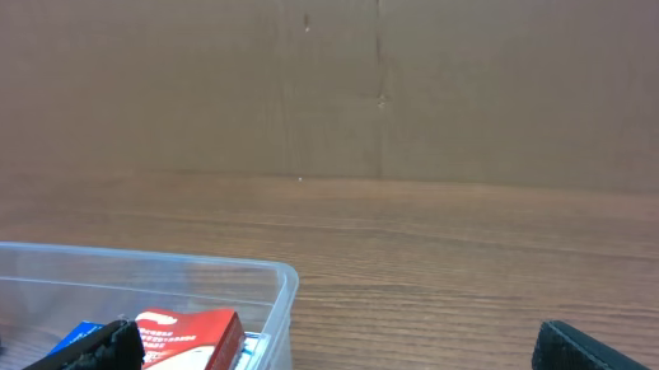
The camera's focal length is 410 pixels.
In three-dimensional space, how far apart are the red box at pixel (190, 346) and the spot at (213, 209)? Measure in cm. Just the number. 35.8
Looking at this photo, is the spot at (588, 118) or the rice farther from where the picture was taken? rice not visible
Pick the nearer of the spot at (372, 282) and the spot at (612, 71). spot at (372, 282)
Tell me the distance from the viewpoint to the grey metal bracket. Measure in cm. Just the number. no grey metal bracket in this image
